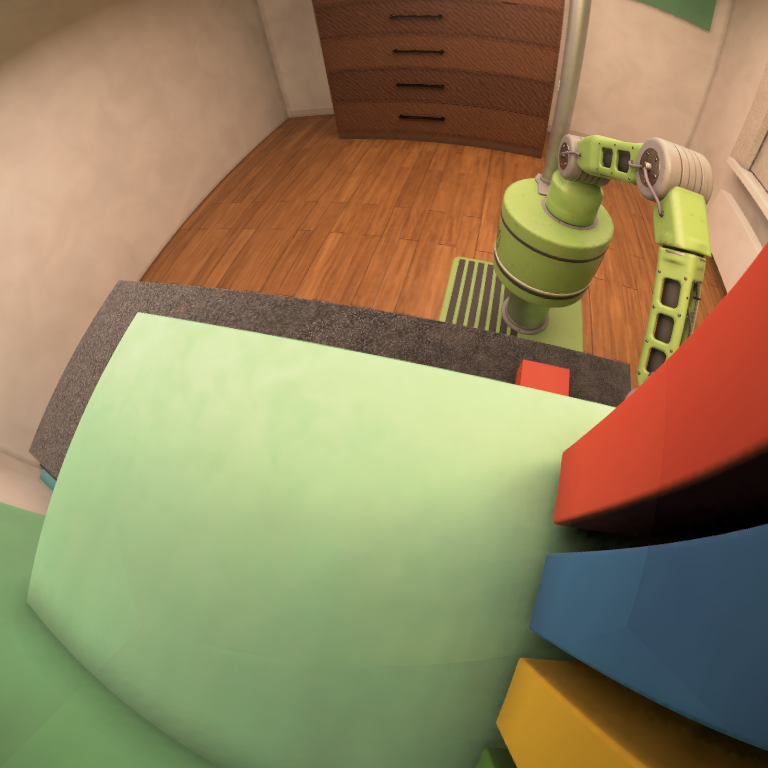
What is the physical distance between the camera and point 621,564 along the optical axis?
82 mm

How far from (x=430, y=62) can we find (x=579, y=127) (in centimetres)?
187.3

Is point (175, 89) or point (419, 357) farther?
point (175, 89)

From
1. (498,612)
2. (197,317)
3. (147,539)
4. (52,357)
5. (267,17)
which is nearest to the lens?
(498,612)

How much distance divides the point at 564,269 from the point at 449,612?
0.946m

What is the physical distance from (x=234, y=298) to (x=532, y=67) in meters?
2.990

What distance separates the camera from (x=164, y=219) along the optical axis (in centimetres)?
254.0

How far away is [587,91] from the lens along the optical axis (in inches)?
94.97

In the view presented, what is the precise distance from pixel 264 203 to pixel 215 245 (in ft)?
1.899

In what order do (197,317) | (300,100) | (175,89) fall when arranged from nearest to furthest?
(197,317) → (175,89) → (300,100)

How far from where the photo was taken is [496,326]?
1305 mm

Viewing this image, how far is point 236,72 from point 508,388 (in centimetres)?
434.3

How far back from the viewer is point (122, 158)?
1868 mm

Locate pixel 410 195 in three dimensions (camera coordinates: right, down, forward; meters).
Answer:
(0.207, -1.472, 2.535)

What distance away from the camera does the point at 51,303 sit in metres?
1.699

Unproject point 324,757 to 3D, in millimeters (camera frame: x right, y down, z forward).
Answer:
(-32, 203, 117)

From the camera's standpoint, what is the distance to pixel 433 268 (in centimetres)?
214.9

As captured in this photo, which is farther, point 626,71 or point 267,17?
point 267,17

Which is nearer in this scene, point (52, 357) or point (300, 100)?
point (52, 357)

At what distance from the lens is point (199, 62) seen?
206.0 cm

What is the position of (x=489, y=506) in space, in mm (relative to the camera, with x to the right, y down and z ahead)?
(56, 65, 176)

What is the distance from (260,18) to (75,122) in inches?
104.78

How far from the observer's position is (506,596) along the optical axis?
0.154 m
